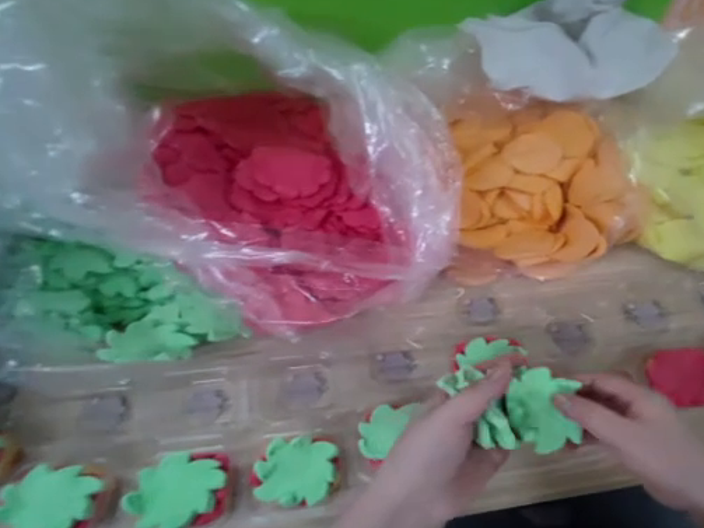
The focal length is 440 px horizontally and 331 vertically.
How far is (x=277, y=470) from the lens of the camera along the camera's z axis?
349mm

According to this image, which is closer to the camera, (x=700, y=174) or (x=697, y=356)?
(x=697, y=356)

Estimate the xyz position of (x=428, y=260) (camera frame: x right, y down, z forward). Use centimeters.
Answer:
(6.3, -0.4, 36.4)

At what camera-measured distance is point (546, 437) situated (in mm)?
265

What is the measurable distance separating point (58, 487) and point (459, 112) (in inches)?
21.01

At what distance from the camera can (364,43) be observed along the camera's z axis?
381mm

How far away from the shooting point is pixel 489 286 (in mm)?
448

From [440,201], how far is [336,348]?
7.74 inches

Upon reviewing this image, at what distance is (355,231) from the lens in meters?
0.46

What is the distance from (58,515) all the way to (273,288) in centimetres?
26.6

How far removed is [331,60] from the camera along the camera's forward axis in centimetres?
33.7

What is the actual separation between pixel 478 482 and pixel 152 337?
0.34 meters

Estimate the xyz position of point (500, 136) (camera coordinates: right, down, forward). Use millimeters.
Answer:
(153, -176, 453)

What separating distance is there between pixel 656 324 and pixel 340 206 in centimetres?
34.7

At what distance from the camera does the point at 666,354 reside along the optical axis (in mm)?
323

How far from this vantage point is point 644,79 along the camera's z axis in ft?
1.22

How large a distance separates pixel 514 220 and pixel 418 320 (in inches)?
6.58

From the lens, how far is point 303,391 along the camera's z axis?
41.2 centimetres

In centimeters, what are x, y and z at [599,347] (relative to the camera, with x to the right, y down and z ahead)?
(23.1, 10.4, 36.8)
